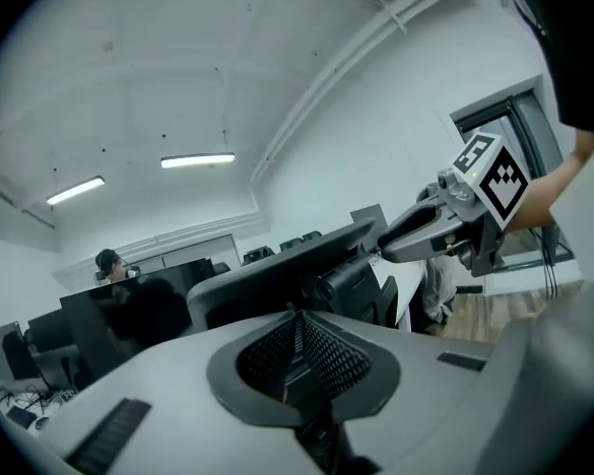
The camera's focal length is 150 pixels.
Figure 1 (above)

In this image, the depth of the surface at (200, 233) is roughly 3.20 m.
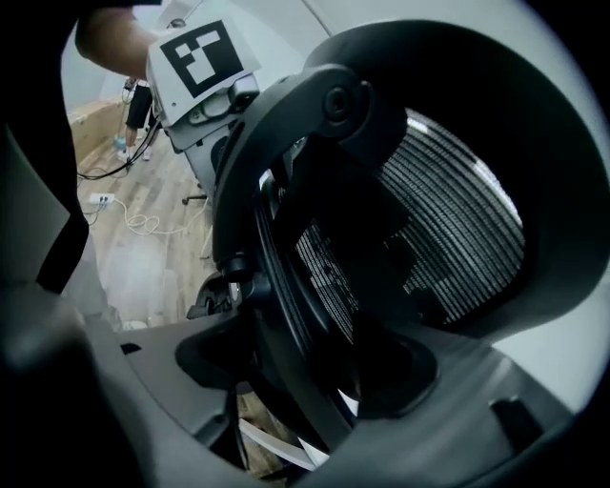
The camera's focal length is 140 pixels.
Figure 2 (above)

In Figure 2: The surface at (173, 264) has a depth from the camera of 0.82 m.
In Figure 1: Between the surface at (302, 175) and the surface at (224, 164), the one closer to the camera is the surface at (302, 175).
